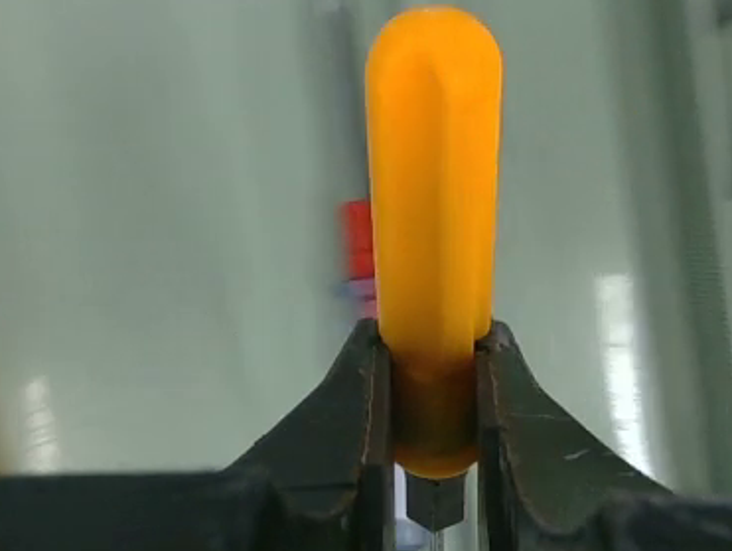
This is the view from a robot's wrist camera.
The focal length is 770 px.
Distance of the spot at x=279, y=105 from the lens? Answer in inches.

It's roughly 9.2in from the lens.

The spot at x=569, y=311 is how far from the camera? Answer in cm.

It's roughly 31.1cm from the lens.

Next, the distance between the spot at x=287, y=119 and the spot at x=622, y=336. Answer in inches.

I get 6.6in.

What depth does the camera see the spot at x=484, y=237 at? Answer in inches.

About 4.2in.

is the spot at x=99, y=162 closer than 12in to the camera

yes

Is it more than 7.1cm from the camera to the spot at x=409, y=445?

yes

